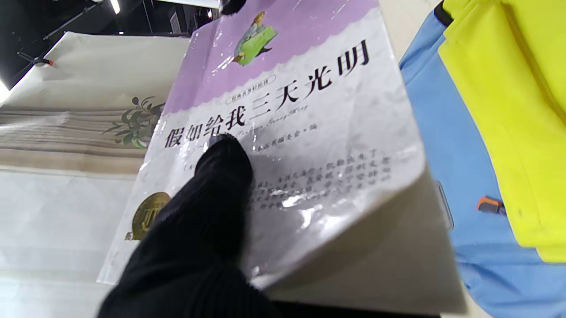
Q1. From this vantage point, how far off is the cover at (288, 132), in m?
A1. 0.106

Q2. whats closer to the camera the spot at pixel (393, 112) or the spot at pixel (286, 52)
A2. spot at pixel (393, 112)

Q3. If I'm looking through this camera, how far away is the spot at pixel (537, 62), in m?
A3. 0.193

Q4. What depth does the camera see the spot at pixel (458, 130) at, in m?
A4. 0.281

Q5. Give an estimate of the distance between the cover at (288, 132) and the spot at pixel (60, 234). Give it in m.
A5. 0.657

